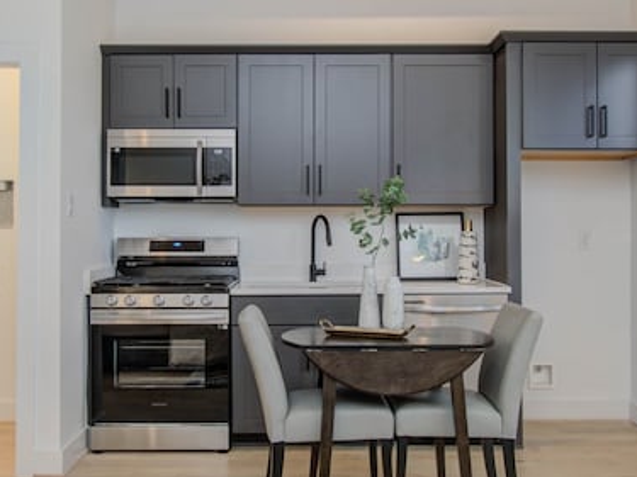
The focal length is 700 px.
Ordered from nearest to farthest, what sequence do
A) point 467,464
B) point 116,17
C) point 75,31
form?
point 467,464
point 75,31
point 116,17

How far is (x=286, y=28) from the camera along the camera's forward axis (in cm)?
448

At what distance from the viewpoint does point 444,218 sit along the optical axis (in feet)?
14.7

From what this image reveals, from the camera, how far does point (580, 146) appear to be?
4.02 m

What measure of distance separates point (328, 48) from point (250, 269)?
146 centimetres

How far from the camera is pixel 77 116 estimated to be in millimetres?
3737

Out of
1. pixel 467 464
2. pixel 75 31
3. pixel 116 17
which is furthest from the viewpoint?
pixel 116 17

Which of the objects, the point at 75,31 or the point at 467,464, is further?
the point at 75,31

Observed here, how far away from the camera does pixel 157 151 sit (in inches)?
163

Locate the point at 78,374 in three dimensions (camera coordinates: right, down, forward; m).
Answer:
(-1.29, 0.73, 3.78)

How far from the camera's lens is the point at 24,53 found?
3.46 m

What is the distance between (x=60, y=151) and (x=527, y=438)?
3028 mm

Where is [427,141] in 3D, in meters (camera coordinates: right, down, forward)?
(0.65, -0.58, 4.18)

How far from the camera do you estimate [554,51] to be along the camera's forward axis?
3990mm

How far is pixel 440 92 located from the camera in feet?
13.7

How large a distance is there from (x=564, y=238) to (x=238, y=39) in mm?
2454

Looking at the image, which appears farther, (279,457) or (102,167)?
(102,167)

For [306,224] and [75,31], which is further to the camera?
[306,224]

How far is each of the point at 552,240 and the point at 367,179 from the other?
1302 millimetres

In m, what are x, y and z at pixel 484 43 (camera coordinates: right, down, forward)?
(1.05, -1.23, 4.39)

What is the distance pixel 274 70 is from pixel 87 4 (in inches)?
44.0

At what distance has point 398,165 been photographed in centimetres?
419

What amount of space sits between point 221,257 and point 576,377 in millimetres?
2388
